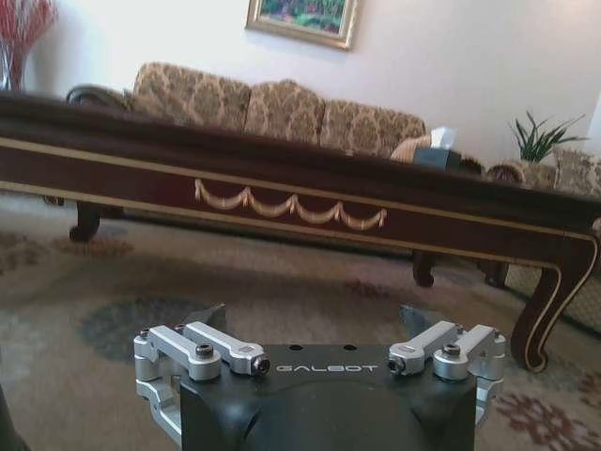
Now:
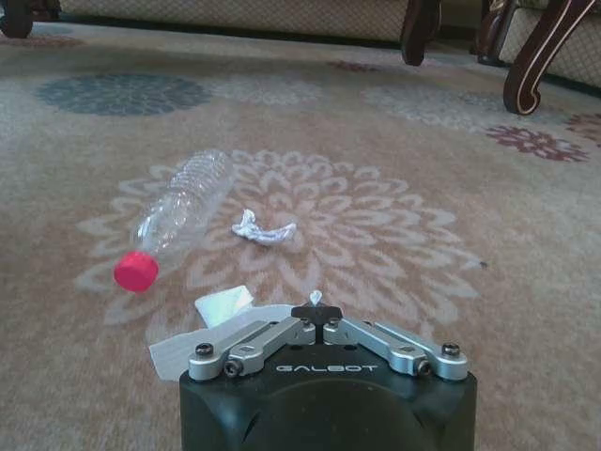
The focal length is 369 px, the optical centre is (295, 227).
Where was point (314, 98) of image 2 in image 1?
[328, 342]
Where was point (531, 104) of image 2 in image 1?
[540, 362]
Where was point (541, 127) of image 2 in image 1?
[554, 396]
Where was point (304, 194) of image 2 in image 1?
out of view
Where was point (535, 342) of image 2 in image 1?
out of view
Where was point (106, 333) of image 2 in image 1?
out of view
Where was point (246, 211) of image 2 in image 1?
out of view
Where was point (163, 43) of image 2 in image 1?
[200, 251]
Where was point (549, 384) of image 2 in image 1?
out of view
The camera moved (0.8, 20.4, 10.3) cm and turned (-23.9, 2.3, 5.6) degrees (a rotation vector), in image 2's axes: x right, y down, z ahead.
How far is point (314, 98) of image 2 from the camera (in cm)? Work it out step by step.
In image 1: (328, 342)
Lens distortion: small
Corrected for the turn = (328, 342) rotated by (23.9, -2.3, -5.6) degrees = (315, 182)
Parallax in y = 182 - 98 = 84 px
Pixels from centre = 182 - 227 = -45 px
Depth = (focal length · move down - pixels from centre · move ahead) / parallax = (369 · 20.4 - (-45) · 10.3) / 84 = (7527.6 - (-463.5)) / 84 = 7991.1 / 84 = 95.1 cm
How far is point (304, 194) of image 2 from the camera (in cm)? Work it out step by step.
In image 1: out of view, so can't triangulate
Depth ≈ 50.3 cm
